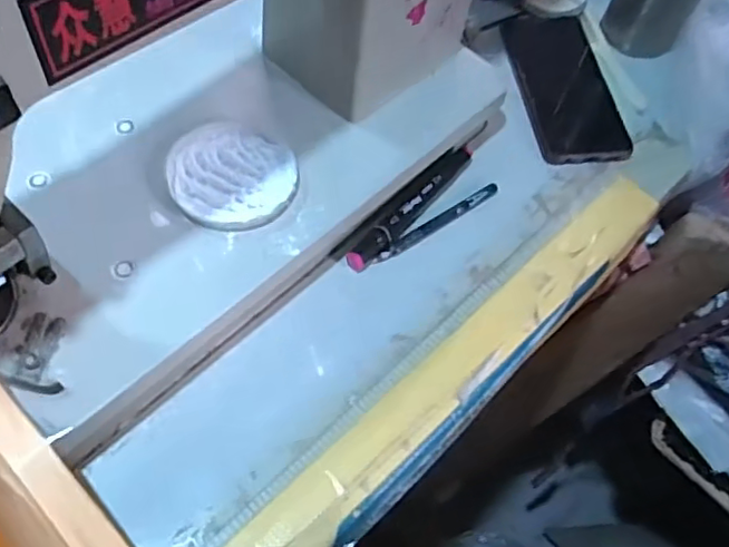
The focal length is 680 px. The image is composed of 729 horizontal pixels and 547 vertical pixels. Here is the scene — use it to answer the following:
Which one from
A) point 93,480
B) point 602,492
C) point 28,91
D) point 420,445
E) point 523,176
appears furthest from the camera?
point 602,492

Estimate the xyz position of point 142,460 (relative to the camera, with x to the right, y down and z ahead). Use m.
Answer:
(-0.147, 0.124, 0.431)

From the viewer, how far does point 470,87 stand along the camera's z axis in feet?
1.838

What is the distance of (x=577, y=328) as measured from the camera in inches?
28.32

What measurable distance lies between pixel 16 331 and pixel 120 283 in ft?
0.232

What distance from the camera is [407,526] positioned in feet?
3.330

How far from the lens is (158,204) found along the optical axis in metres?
0.464

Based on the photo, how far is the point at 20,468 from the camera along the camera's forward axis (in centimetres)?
36.7

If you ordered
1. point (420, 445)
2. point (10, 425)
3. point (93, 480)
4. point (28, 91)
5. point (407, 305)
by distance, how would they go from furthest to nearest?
point (407, 305) → point (420, 445) → point (93, 480) → point (10, 425) → point (28, 91)

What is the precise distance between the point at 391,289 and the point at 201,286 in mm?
150

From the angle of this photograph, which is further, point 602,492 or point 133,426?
point 602,492

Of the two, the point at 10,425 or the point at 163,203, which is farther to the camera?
the point at 163,203

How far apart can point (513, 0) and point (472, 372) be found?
41.0 centimetres

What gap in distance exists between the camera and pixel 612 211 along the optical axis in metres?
0.583

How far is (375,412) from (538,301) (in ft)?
0.506

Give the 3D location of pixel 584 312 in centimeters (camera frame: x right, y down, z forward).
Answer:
(21.8, 4.0, 70.1)

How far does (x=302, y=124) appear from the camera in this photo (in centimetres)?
52.0

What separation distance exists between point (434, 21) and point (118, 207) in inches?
10.47

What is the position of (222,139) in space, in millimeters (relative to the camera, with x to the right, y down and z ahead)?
(-107, -100, 504)

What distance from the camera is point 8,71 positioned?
27.3 cm

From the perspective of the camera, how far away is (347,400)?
46.9cm

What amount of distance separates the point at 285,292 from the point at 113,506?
0.625 feet

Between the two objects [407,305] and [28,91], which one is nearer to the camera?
[28,91]
